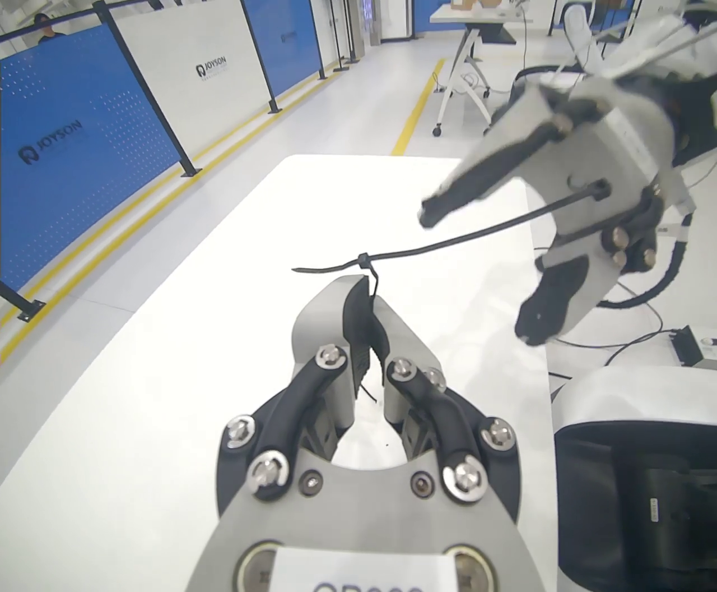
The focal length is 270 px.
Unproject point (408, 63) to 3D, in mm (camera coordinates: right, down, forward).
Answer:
(620, -3347, 3708)

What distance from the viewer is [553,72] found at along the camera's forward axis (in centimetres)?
180.7

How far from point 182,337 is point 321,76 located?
4.632m

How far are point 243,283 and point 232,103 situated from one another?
2.974m

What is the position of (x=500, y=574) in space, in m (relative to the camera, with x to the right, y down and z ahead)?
(0.024, 0.050, 0.044)

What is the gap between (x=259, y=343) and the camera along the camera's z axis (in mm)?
361

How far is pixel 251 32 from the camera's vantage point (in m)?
2.479

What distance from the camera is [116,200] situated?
5.698ft

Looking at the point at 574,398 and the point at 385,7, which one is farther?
the point at 385,7

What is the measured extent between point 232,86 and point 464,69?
2218 mm

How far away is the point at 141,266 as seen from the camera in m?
1.564

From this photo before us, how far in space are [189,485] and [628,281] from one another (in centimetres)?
157.0

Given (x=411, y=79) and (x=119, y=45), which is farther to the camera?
(x=411, y=79)

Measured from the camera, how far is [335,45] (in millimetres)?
3839

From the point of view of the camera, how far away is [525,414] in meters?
0.270

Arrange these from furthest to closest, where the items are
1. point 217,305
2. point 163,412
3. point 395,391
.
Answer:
point 217,305
point 163,412
point 395,391

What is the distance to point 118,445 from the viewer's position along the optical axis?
0.289 meters

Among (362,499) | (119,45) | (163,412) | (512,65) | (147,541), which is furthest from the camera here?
(512,65)

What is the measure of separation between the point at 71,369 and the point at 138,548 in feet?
4.845

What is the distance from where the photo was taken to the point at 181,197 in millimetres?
2043

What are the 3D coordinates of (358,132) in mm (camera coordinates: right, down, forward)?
(-58, -1492, 2402)

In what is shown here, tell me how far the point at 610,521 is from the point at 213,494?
671 millimetres

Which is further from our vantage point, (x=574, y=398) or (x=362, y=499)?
(x=574, y=398)
